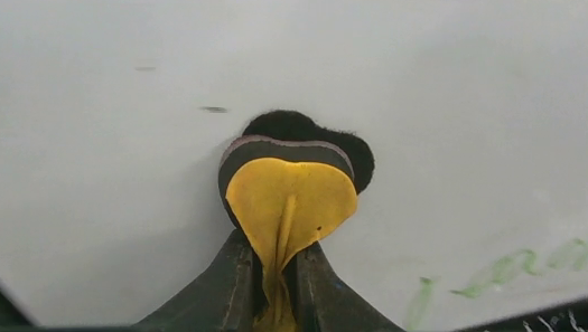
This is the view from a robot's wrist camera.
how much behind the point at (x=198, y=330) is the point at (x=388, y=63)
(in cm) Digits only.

4.9

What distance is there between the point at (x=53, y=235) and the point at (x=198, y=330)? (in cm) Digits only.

8.6

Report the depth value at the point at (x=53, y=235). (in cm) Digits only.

13.8

